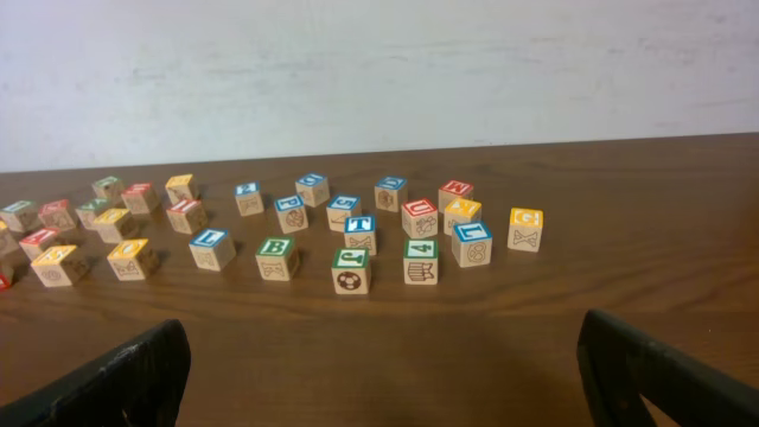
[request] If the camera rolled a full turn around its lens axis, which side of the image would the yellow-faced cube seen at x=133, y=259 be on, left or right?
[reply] left
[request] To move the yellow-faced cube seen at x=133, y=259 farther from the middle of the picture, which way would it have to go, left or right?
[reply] left
